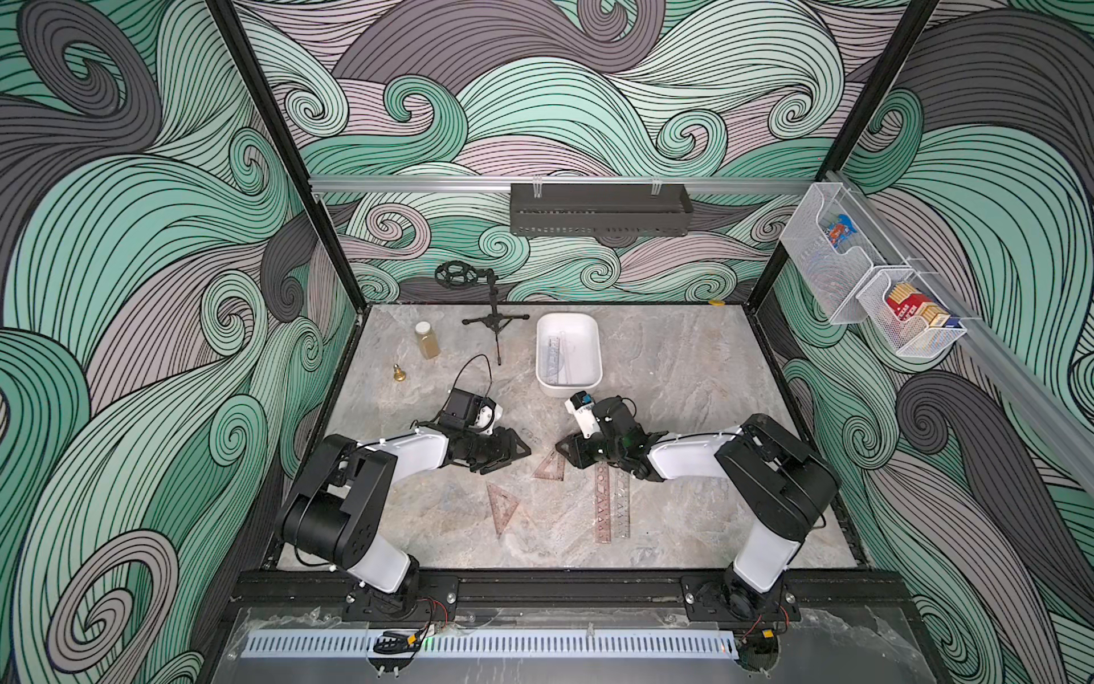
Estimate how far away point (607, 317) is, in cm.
121.0
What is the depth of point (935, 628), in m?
0.709
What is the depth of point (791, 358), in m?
1.110
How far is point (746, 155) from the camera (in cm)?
93.8
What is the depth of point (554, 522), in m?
0.842
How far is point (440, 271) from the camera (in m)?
0.960
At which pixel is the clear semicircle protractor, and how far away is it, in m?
(554, 357), 1.107 m
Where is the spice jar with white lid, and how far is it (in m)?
(429, 349), 1.087 m
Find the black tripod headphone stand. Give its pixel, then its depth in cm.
(458, 275), 97.0 cm
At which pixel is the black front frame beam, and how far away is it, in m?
(237, 588), 0.763 m
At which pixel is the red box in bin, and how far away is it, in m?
(909, 304), 0.666 m
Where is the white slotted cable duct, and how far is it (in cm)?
(719, 643), 70.5 cm
